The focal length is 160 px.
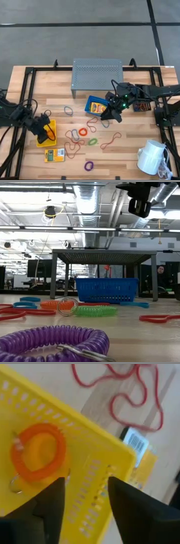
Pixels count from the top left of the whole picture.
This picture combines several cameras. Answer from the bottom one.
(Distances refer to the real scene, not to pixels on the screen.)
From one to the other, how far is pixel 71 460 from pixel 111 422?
7.5 centimetres

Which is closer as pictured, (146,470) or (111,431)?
(111,431)

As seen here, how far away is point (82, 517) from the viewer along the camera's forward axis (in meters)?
0.162

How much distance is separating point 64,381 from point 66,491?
0.391 feet

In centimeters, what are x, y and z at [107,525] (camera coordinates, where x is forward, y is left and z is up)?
(14.7, -1.6, -6.4)

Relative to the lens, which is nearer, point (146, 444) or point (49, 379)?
point (49, 379)

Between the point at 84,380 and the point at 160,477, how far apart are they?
0.638 feet

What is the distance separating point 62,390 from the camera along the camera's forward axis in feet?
0.559

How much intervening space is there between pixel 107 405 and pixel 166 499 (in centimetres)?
19.9

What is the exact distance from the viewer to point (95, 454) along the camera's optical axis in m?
0.177

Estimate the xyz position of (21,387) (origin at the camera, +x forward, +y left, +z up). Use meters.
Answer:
(0.103, 0.045, 0.044)

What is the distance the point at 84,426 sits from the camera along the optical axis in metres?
0.132

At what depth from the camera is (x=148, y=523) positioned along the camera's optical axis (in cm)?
6.3

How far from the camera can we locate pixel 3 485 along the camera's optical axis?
0.478 ft

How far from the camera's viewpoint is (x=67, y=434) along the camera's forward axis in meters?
0.157

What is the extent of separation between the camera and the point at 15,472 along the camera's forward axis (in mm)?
150

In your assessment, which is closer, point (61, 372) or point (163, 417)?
point (61, 372)
